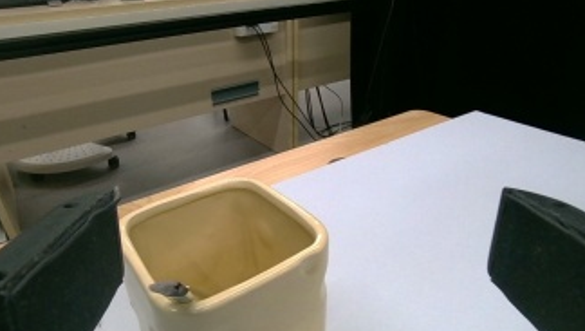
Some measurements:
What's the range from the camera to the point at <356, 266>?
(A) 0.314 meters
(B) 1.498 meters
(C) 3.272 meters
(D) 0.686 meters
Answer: A
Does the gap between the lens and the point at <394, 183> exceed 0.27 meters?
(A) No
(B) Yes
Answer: B
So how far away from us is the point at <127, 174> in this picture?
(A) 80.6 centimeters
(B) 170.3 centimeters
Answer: B
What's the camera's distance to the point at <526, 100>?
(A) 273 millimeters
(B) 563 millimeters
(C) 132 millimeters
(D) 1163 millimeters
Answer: D
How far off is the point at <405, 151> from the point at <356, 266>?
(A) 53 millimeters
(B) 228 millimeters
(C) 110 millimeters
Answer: B
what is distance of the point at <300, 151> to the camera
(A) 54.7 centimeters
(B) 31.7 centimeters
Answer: A
